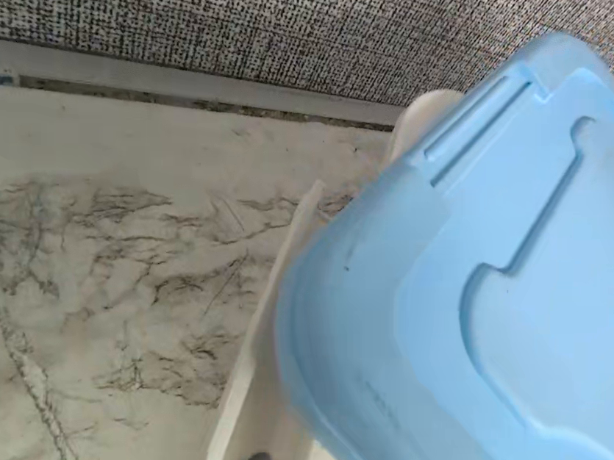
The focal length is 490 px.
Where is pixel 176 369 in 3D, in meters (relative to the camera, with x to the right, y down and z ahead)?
(-0.064, 0.070, 0.305)

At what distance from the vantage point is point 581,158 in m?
0.203

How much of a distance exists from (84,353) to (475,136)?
0.224m

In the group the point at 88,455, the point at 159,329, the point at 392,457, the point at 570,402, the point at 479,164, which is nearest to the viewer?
the point at 392,457

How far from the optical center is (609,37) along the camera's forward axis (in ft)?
1.351

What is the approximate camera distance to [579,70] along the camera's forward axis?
0.222 metres

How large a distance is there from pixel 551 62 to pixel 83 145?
267mm

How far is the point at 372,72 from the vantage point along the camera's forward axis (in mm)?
422

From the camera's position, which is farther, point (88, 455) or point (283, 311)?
point (88, 455)

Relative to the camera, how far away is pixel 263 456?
0.101 metres

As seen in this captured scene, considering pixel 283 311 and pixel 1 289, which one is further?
pixel 1 289

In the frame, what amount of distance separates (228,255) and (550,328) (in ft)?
0.717

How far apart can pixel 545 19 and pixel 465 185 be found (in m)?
0.308

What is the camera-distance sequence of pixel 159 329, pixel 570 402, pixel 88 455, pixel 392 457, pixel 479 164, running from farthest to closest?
pixel 159 329 → pixel 88 455 → pixel 479 164 → pixel 570 402 → pixel 392 457

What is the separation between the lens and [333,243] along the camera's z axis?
0.468 feet

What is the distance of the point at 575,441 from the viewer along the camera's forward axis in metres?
0.148

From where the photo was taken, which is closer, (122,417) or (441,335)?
(441,335)

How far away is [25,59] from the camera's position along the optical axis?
0.353 metres

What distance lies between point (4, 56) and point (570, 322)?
347 mm

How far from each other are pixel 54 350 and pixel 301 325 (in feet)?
0.654

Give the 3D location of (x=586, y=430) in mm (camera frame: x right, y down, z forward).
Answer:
(93, 64, 151)

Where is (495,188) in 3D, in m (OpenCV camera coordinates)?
(0.071, -0.014, 0.176)

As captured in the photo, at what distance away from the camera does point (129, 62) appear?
14.91 inches
